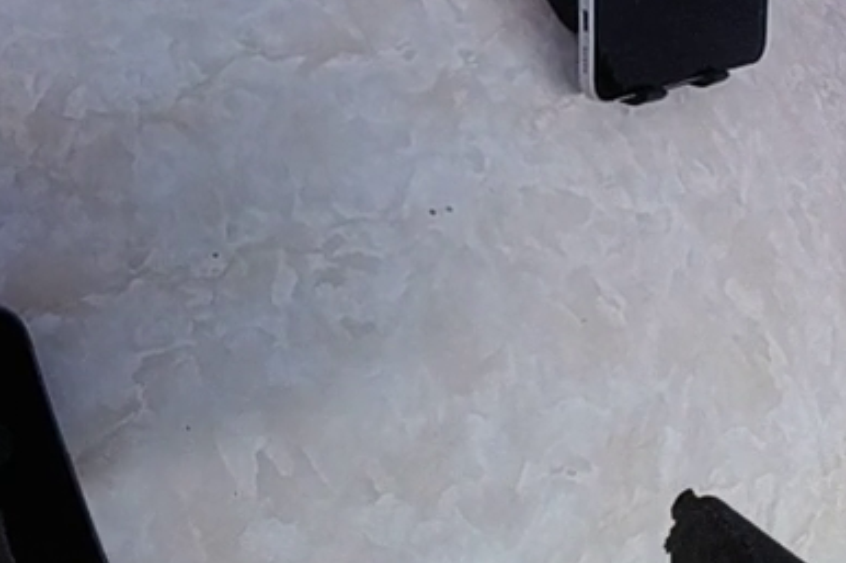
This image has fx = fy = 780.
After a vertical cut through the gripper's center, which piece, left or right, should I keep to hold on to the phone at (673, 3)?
right
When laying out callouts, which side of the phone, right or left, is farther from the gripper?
right
